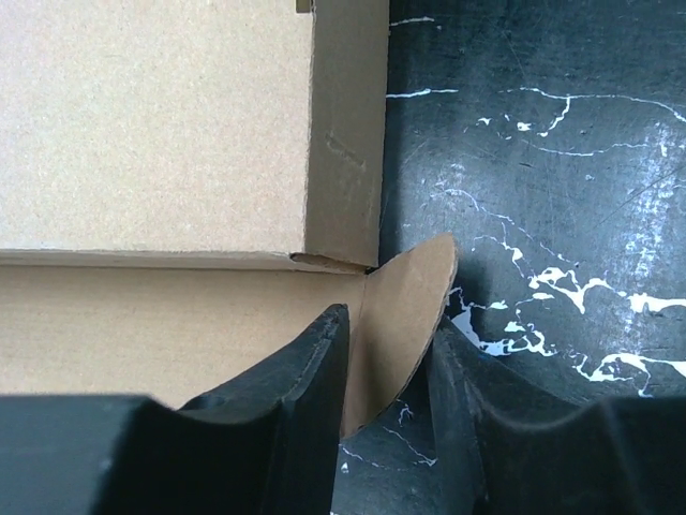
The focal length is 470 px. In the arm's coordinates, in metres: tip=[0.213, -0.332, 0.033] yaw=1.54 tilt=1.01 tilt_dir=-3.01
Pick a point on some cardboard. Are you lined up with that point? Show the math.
Cardboard: pixel (165, 126)
Where the gripper would land, going straight down: (385, 317)
Offset right in the picture ~ -0.048 m
Offset up in the picture ~ 0.051 m
Picture right, in the arm's axes = (cos(yaw), sin(yaw)) = (cos(1.54), sin(1.54)) = (0.031, 1.000)
Picture up, in the arm's axes = (-sin(yaw), cos(yaw)) = (-1.000, 0.031)
Move = offset right * picture right + offset up * picture up = -0.048 * (0.031, 1.000) + 0.051 * (-1.000, 0.031) = (-0.052, -0.046) m
New position = tip + move = (0.213, -0.332) + (-0.052, -0.046) = (0.161, -0.378) m
Length of the move = sqrt((-0.052)**2 + (-0.046)**2) = 0.069 m
Lined up (within 0.02 m)? 0.069 >= 0.02, so no
